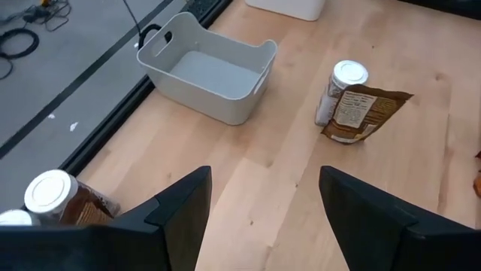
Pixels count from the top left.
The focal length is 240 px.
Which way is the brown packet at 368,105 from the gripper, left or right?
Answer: Right.
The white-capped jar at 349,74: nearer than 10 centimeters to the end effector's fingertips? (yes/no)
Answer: No
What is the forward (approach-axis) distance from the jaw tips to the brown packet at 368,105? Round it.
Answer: About 21 centimeters, forward only.
